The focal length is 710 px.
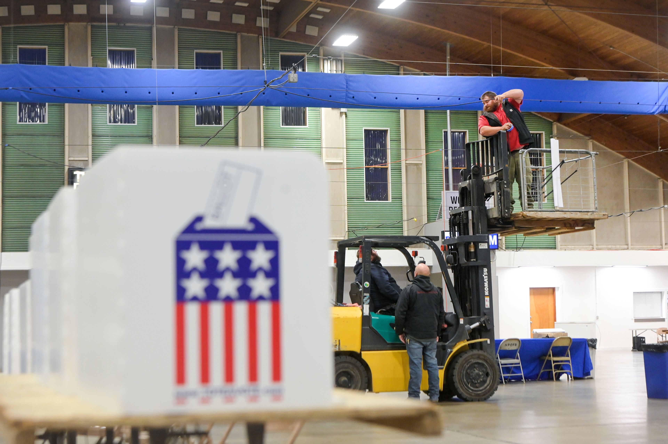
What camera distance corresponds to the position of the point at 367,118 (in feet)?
70.9

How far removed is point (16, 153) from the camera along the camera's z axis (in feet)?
64.2

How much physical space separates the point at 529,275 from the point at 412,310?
568 inches

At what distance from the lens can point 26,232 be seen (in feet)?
64.0

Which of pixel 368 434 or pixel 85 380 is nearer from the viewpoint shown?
pixel 85 380

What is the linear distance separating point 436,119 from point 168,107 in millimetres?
8168

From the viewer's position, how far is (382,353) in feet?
31.6

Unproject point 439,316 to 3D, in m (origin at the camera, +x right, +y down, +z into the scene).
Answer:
(1.44, 1.29, 9.75)

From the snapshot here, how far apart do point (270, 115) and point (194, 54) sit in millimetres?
2851

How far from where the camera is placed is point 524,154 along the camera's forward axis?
9727 mm

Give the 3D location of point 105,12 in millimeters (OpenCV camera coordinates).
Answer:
(-6447, -5907, 20078)

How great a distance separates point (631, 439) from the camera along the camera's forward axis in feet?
23.6

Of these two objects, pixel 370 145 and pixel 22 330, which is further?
pixel 370 145

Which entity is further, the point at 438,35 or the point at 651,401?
the point at 438,35

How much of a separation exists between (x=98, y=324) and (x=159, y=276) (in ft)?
0.93

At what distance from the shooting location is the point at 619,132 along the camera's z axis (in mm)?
23328

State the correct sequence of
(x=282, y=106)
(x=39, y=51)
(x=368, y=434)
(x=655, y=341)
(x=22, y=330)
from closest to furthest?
(x=22, y=330) < (x=368, y=434) < (x=282, y=106) < (x=39, y=51) < (x=655, y=341)

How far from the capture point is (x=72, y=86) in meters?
11.7

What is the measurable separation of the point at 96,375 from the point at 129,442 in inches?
109

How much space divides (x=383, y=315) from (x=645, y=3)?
1306cm

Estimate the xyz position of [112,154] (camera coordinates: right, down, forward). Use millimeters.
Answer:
(-579, -175, 1861)

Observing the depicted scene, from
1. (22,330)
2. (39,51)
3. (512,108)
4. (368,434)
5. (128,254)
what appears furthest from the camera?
(39,51)

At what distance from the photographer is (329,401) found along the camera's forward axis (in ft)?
6.27
